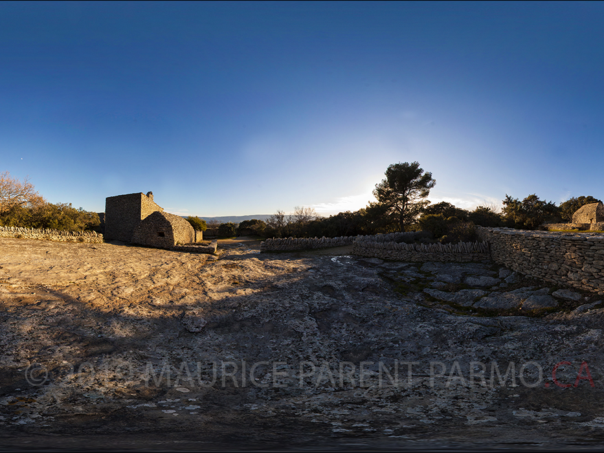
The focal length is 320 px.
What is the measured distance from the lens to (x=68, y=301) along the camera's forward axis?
9.71 meters

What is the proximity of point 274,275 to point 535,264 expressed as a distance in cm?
927

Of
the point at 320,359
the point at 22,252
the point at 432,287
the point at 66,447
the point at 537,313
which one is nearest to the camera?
the point at 66,447

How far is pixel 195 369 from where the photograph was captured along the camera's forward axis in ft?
20.4

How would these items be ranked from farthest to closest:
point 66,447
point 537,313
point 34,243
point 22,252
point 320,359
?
1. point 34,243
2. point 22,252
3. point 537,313
4. point 320,359
5. point 66,447

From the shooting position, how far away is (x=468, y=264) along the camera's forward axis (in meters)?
14.4

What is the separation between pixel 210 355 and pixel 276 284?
522 cm

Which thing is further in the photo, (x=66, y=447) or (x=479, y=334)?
(x=479, y=334)

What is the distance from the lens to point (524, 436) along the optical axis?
397 cm

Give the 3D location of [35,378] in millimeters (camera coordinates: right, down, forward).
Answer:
(-4716, 2710, 5859)

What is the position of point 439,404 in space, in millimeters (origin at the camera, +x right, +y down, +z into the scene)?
(2108, 2720, 4899)

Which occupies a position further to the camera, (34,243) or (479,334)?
(34,243)

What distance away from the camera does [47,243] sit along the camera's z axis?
18.6 m

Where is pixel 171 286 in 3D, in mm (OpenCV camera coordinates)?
(-4664, 2172, 11809)

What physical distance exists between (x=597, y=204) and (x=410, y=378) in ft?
143

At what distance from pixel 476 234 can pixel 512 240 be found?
264 inches

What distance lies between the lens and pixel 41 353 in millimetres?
6734

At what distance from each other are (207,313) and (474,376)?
6.61 meters

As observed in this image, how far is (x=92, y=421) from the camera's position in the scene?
470 cm

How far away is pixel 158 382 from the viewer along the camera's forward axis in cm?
580

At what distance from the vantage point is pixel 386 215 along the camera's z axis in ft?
119

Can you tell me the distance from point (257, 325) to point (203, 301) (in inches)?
103

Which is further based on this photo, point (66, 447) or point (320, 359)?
point (320, 359)
